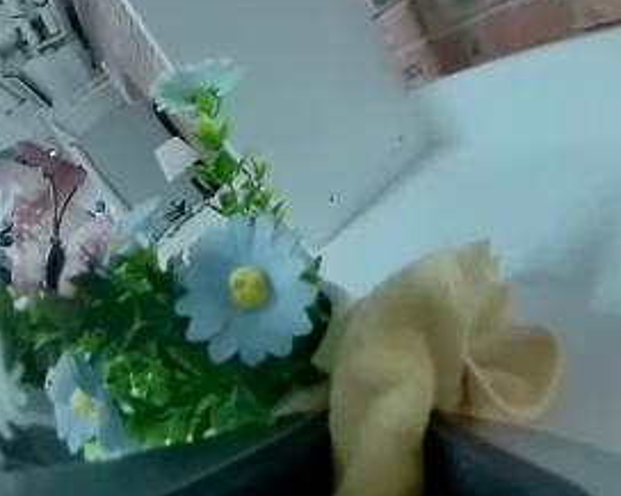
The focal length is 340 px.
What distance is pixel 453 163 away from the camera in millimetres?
357

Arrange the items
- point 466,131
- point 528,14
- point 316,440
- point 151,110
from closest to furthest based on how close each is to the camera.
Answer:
point 316,440
point 528,14
point 466,131
point 151,110

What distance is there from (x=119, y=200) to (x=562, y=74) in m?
2.35

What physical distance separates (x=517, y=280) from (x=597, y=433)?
0.350 feet

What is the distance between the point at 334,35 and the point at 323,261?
10.37 inches

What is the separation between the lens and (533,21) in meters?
0.28

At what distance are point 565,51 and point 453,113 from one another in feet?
0.52

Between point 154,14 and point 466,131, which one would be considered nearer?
point 154,14

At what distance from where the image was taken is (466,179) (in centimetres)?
31.5

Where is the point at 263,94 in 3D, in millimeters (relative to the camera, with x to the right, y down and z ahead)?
(-52, -158, 344)

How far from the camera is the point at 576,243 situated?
176mm

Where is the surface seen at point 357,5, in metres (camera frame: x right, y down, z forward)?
(0.048, -0.299, 0.370)

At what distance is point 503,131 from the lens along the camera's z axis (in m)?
0.33

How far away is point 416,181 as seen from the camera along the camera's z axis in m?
0.37

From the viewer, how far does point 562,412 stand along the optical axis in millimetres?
117

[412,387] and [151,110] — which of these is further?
[151,110]

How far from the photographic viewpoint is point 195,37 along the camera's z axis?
307 mm
